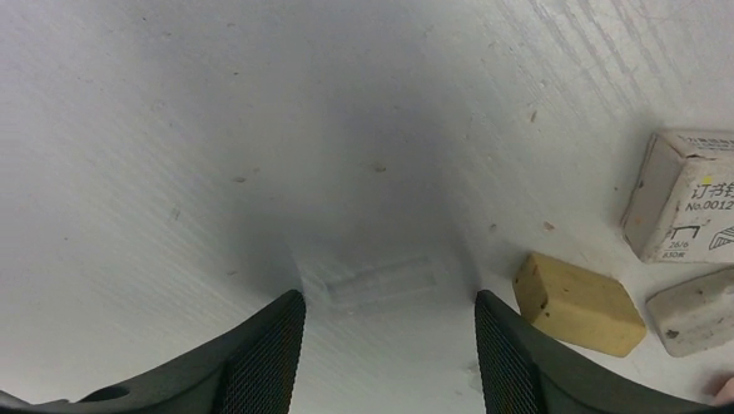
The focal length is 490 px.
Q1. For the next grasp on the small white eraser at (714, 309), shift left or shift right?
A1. Right

